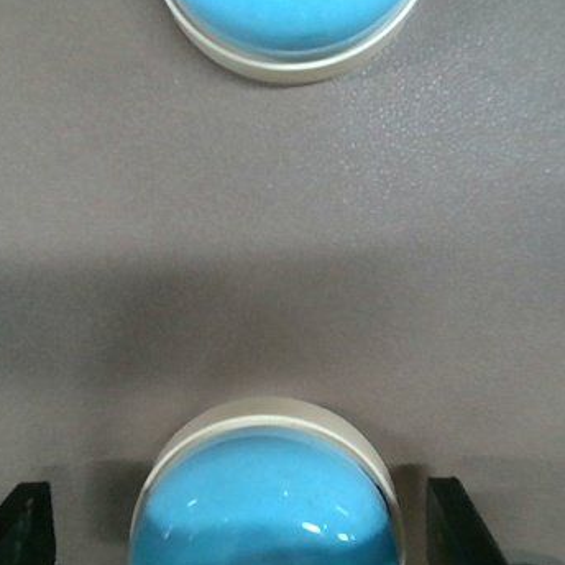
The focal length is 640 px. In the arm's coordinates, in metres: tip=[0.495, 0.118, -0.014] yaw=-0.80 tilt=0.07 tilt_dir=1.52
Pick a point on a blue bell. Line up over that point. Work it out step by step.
Blue bell: pixel (265, 537)
Where the gripper would land: (239, 491)
Gap right in the image ≈ 0.010 m
Gap up in the image ≈ 0.010 m, after correcting for the viewing angle (in raw pixels, the point is below the landing spot)
Image right, in the arm's axes = (cos(yaw), sin(yaw)) = (cos(-0.80), sin(-0.80)) = (0.697, -0.717)
Image up, in the arm's axes = (-sin(yaw), cos(yaw)) = (0.717, 0.697)
Move = gap right * image right + gap up * image up = 0.010 * (0.697, -0.717) + 0.010 * (0.717, 0.697) = (0.014, 0.000) m
New position = tip + move = (0.495, 0.118) + (0.014, 0.000) = (0.509, 0.118) m
Distance to move = sqrt(0.014^2 + 0.000^2) = 0.014 m
Lined up before moving (within 0.02 m)? 0.014 < 0.02, so yes
